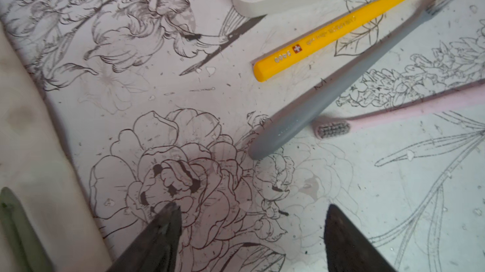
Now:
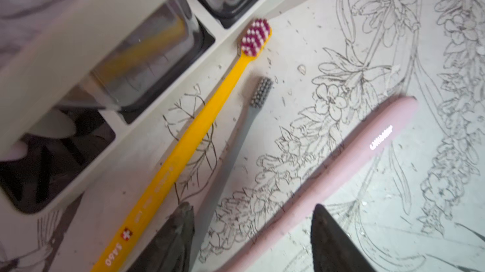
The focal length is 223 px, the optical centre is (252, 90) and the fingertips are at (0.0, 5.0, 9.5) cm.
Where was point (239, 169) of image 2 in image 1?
[393, 54]
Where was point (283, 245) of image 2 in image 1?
[413, 128]
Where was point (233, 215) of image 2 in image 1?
[377, 85]
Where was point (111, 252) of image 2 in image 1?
[281, 54]
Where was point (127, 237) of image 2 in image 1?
[297, 50]
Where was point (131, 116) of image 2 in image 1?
out of view
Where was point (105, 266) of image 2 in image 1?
[273, 61]
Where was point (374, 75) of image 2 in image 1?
out of view
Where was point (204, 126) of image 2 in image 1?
[374, 12]
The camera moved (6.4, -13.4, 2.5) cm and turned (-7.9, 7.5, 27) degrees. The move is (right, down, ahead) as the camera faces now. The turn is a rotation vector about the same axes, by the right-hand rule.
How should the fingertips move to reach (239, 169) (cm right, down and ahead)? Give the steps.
Match in image 1: (393, 54)
Lens distortion: small
With the camera's turn undone = (393, 54) rotated by (7.9, -7.5, -27) degrees = (324, -28)
Shift in y = -28 - 169 = -197 px
Pixels from centre = -28 - 90 = -118 px
Depth = (focal length * move down - pixels from centre * move ahead) / shift = (223 * (-13.4) - (-118) * 2.5) / (-197) = (-2988.2 - (-295)) / (-197) = -2693.2 / (-197) = 13.7 cm
Right of the camera ~ -0.8 cm
Down from the camera ~ 4.5 cm
Offset = (right, down, depth) - fingertips = (-0.8, 4.5, 13.7) - (0.0, 5.0, 9.5) = (-0.8, -0.5, 4.2) cm
Between the fingers? no
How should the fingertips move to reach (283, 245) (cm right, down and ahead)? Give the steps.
Match in image 1: (413, 128)
Lens distortion: small
With the camera's turn undone = (413, 128) rotated by (7.9, -7.5, -27) degrees = (367, 31)
Shift in y = 31 - 245 = -214 px
Pixels from centre = 31 - 90 = -59 px
Depth = (focal length * move down - pixels from centre * move ahead) / shift = (223 * (-13.4) - (-59) * 2.5) / (-214) = (-2988.2 - (-147.5)) / (-214) = -2840.7 / (-214) = 13.3 cm
Right of the camera ~ 1.9 cm
Down from the camera ~ 8.7 cm
Offset = (right, down, depth) - fingertips = (1.9, 8.7, 13.3) - (0.0, 5.0, 9.5) = (1.9, 3.7, 3.8) cm
Between the fingers? no
